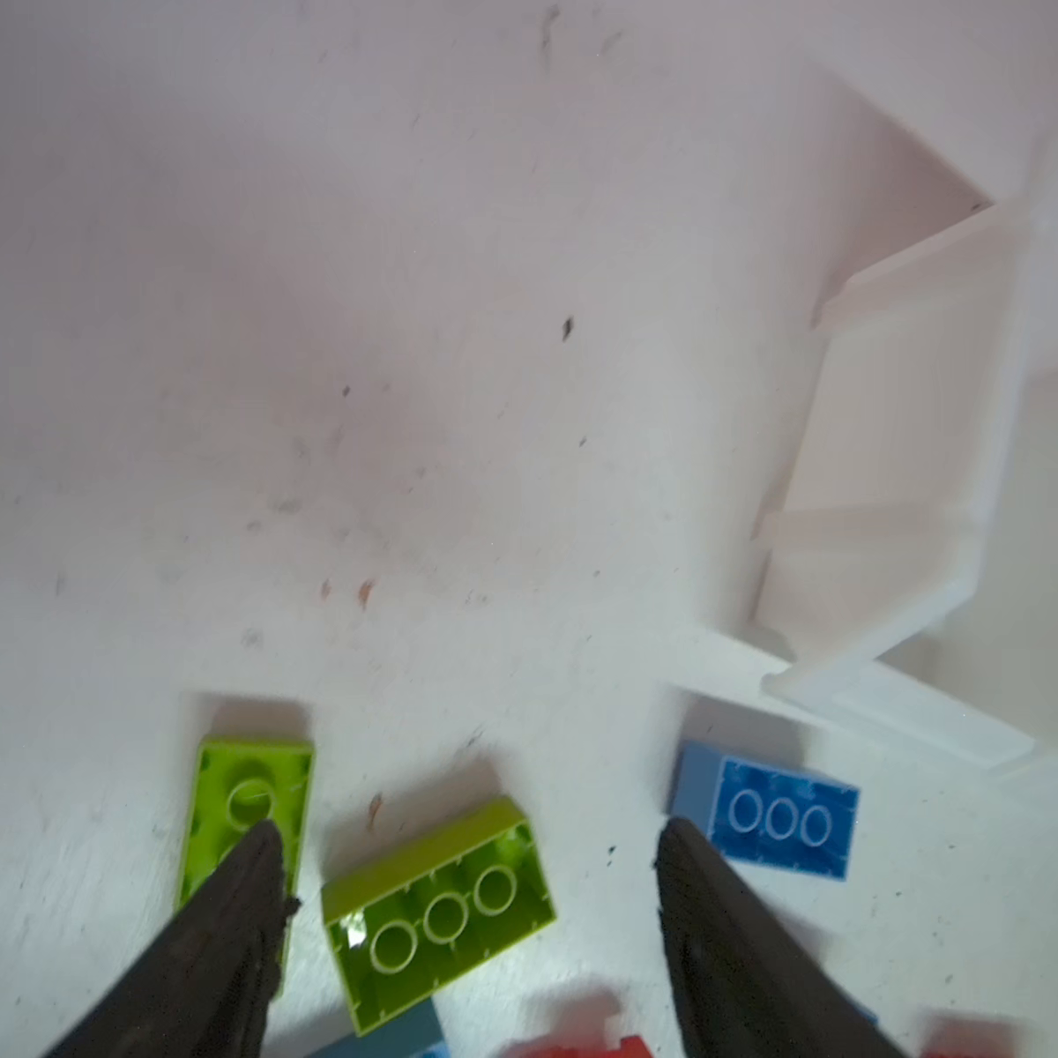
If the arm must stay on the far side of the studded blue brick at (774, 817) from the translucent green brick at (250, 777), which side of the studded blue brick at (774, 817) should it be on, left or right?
right
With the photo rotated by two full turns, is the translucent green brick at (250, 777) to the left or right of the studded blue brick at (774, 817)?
left
